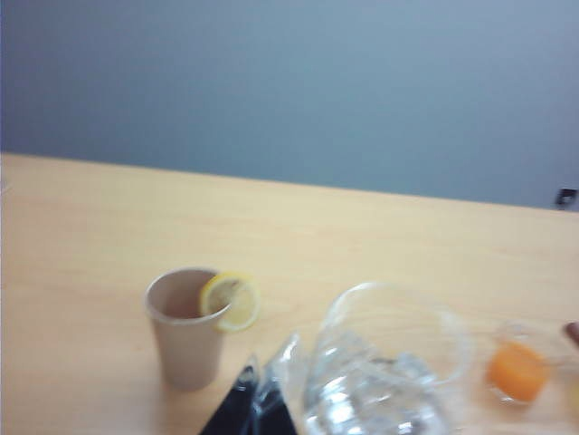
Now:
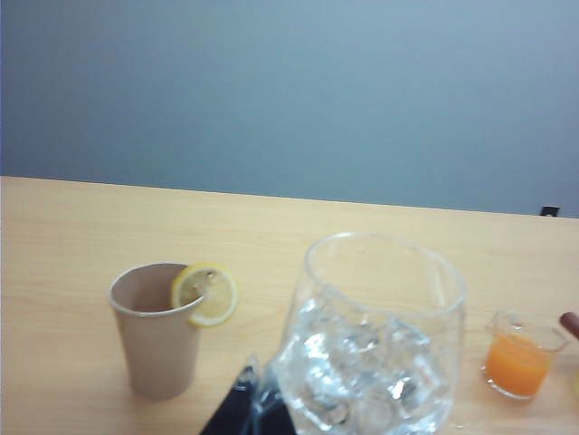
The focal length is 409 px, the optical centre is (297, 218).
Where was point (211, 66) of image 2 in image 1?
[230, 37]
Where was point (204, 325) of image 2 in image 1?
[230, 331]
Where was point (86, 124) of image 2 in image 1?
[104, 93]
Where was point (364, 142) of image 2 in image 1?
[381, 120]
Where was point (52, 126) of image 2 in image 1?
[72, 94]
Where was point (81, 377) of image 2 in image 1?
[117, 368]
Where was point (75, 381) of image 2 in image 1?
[111, 372]
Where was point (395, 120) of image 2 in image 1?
[415, 98]
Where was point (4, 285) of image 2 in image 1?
[41, 274]
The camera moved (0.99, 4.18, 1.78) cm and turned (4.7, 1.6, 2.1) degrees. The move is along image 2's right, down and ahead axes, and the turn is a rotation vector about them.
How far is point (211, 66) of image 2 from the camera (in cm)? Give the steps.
In image 1: (230, 37)
Lens distortion: small
Corrected for the turn = (230, 37) rotated by (-4.7, -1.6, -2.1) degrees = (215, 78)
Disparity in y = 78 - 66 = 12 px
Pixels from centre = 78 - 218 = -140 px
Depth = (focal length × move down - pixels from centre × move ahead) / disparity = (409 × 4.18 - (-140) × 1.78) / 12 = (1709.62 - (-249.2)) / 12 = 1958.82 / 12 = 163.2 cm
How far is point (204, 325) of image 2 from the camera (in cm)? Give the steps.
In image 1: (230, 331)
Lens distortion: small
Corrected for the turn = (230, 331) rotated by (-4.7, -1.6, -2.1) degrees = (221, 371)
Disparity in y = 371 - 325 = 46 px
Pixels from centre = 371 - 218 = 153 px
Depth = (focal length × move down - pixels from centre × move ahead) / disparity = (409 × 4.18 - 153 × 1.78) / 46 = (1709.62 - 272.34) / 46 = 1437.28 / 46 = 31.2 cm
